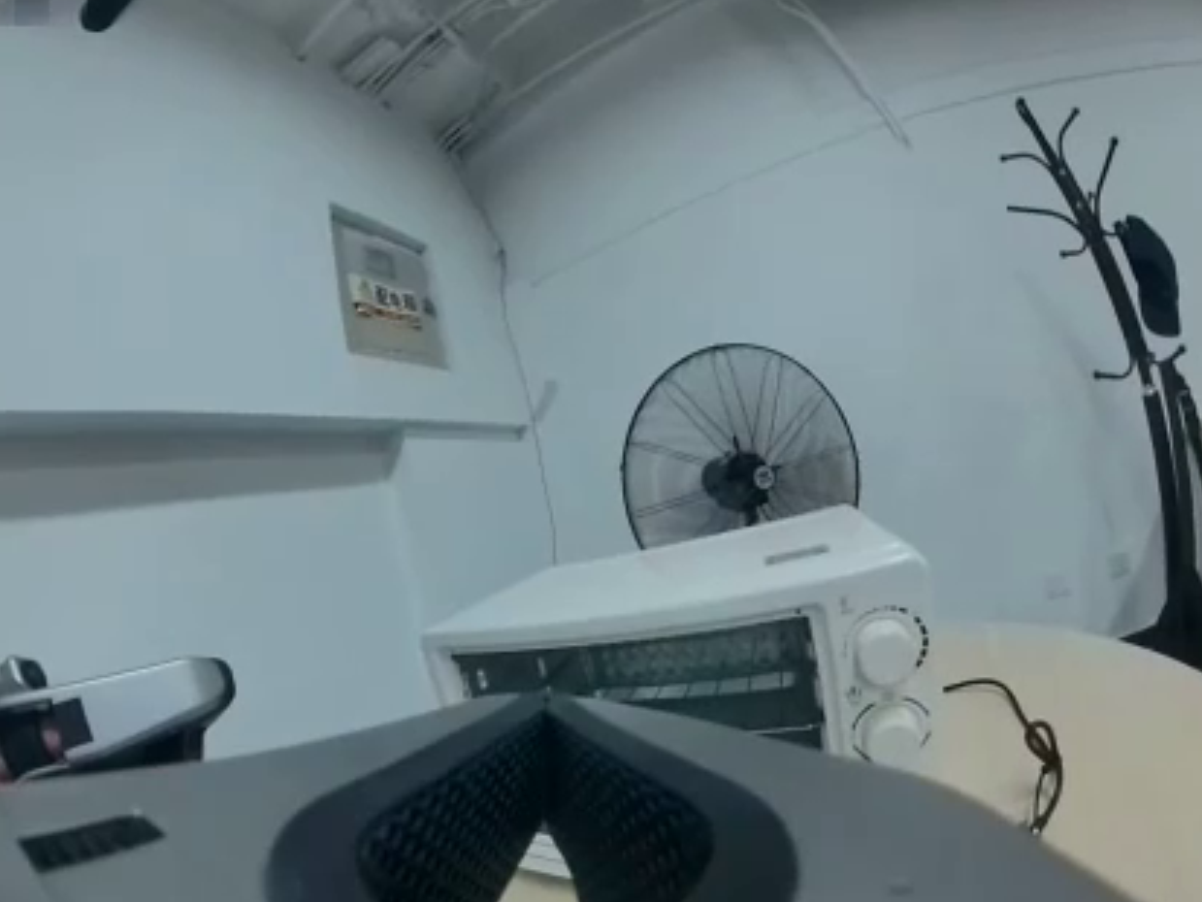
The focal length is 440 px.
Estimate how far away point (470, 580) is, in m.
1.44
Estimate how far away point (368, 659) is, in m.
1.14
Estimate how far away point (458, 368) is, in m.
1.57
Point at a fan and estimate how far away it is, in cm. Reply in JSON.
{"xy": [737, 440], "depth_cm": 119.9}
